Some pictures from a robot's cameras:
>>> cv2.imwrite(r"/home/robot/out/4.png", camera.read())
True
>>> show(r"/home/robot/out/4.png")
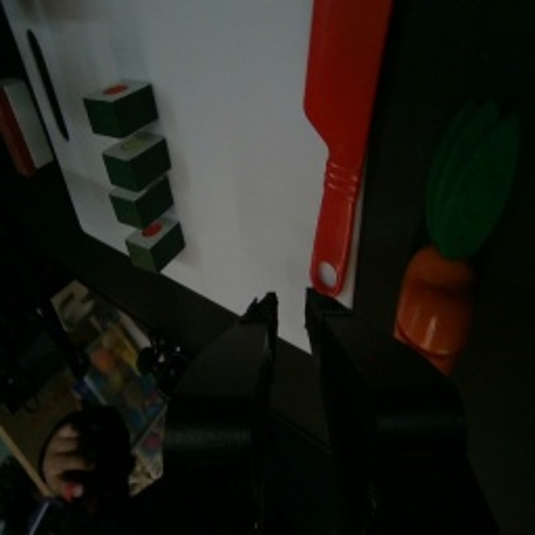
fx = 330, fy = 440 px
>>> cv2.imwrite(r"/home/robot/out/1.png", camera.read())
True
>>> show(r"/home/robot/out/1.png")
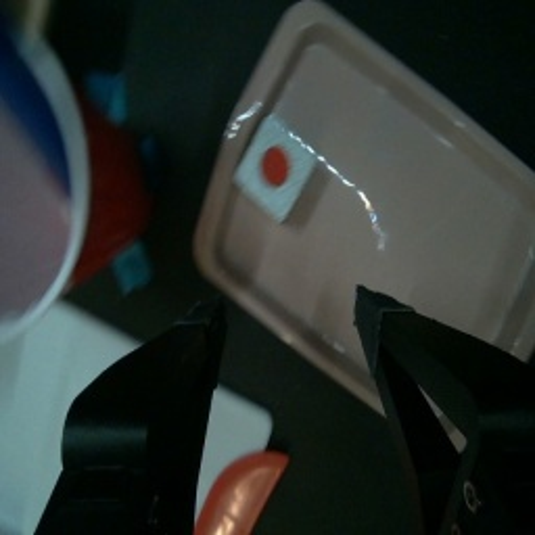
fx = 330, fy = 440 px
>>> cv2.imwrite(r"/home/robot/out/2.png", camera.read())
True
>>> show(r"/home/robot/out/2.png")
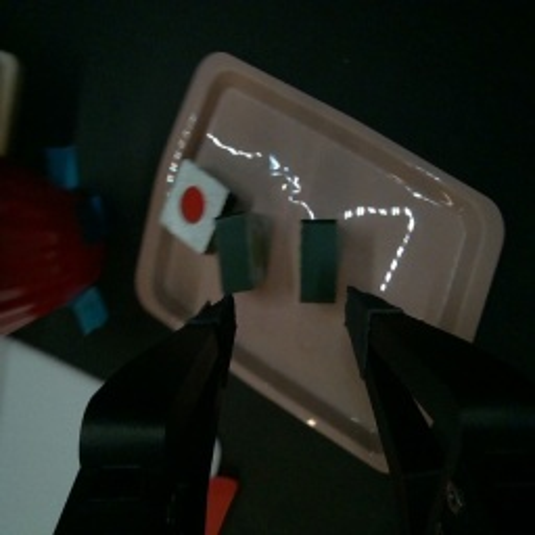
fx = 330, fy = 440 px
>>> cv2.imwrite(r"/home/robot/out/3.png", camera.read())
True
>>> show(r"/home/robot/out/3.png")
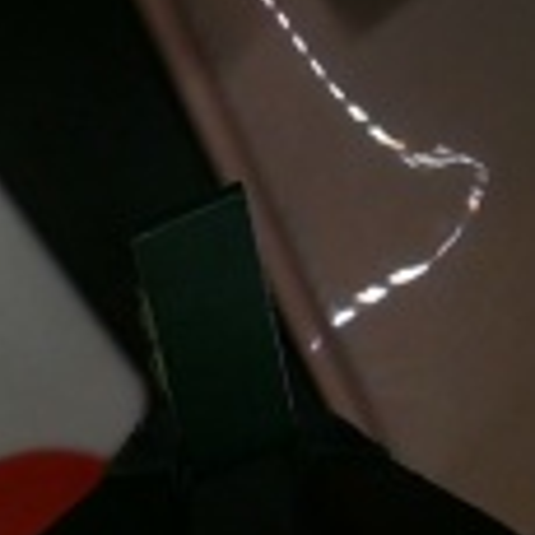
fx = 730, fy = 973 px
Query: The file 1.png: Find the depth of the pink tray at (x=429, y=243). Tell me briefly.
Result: About 23.0 cm.
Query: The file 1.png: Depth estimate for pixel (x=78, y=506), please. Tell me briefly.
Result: About 6.7 cm from the camera.
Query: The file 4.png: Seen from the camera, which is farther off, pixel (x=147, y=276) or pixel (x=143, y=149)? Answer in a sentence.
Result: The farther one is pixel (x=147, y=276).
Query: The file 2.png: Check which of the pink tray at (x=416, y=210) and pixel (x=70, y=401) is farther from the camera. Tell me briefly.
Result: Pixel (x=70, y=401), I'd say.
